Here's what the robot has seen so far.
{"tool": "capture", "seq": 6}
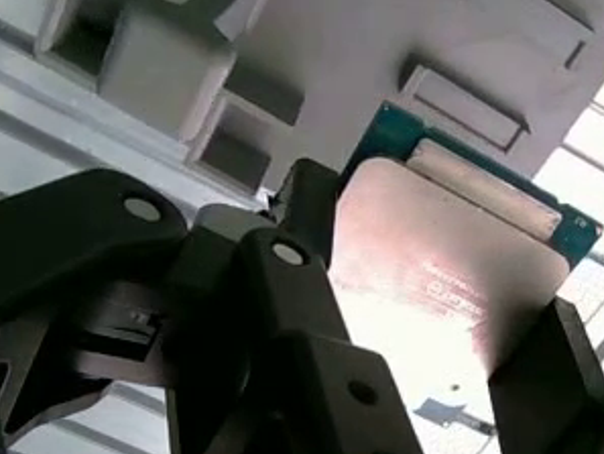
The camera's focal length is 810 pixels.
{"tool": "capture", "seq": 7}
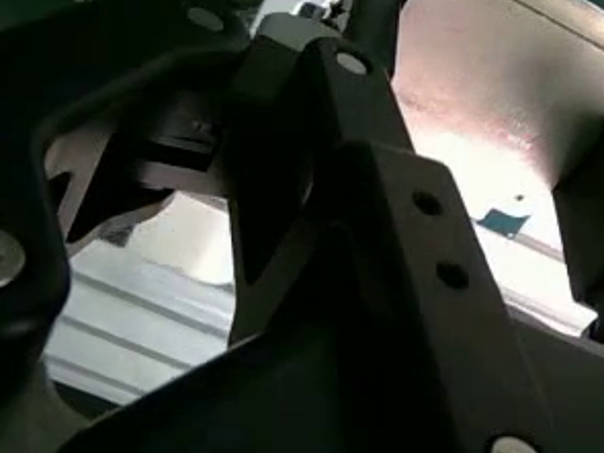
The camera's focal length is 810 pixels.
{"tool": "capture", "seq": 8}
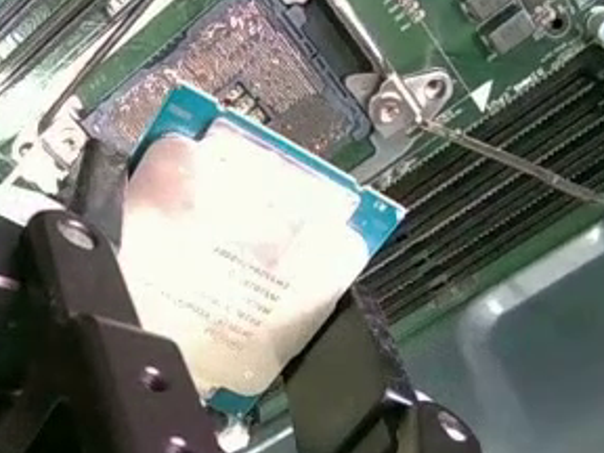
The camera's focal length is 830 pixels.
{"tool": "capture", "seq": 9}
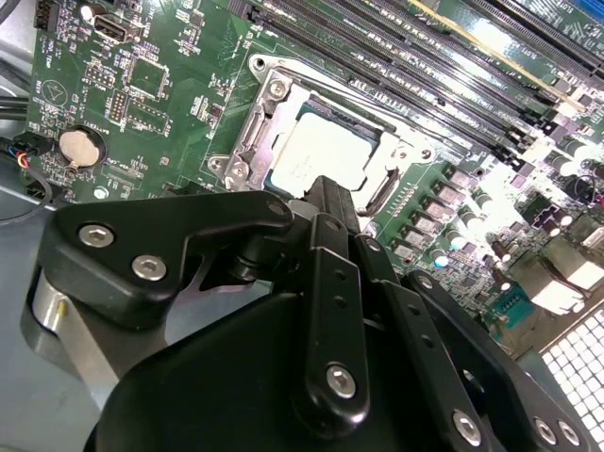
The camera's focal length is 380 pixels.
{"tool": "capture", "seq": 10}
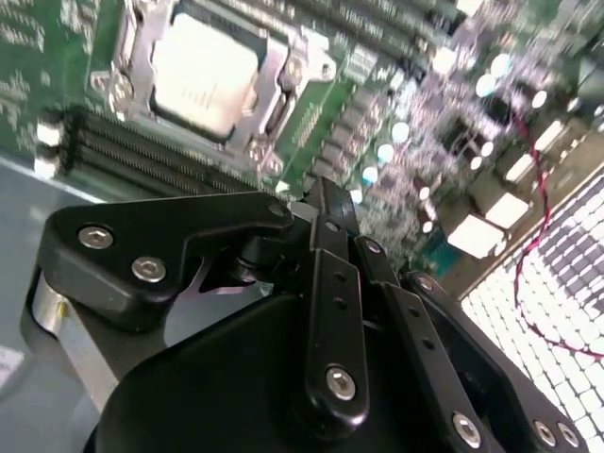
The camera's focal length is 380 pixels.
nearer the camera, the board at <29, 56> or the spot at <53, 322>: spot at <53, 322>
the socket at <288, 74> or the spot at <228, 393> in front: spot at <228, 393>
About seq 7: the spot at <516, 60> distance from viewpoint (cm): 13.8
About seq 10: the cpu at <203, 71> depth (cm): 16.9
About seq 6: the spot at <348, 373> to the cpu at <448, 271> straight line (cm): 6.0
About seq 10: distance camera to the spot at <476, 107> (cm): 17.8
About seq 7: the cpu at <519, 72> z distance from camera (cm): 13.9
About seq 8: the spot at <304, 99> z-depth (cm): 22.6
